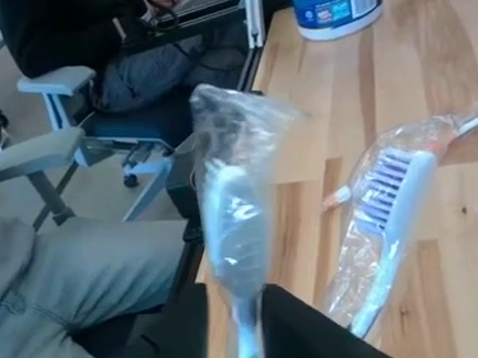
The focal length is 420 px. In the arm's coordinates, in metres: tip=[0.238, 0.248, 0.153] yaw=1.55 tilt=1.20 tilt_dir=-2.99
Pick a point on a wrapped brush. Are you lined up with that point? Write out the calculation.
Wrapped brush: at (232, 241)
Going straight down, the gripper lands at: (235, 300)
Offset right in the picture ≈ 0.006 m
Offset up in the picture ≈ 0.005 m
Picture right, in the arm's axes = (cos(yaw), sin(yaw)) = (cos(1.55), sin(1.55)) = (0.021, 1.000)
Picture up, in the arm's axes = (-sin(yaw), cos(yaw)) = (-1.000, 0.021)
Move = offset right × picture right + offset up × picture up = 0.006 × (0.021, 1.000) + 0.005 × (-1.000, 0.021) = (-0.005, 0.006) m
New position = tip + move = (0.238, 0.248) + (-0.005, 0.006) = (0.233, 0.254) m
Length of the move = √((-0.005)² + 0.006²) = 0.008 m
Lined up (within 0.02 m)? 0.008 < 0.02, so yes
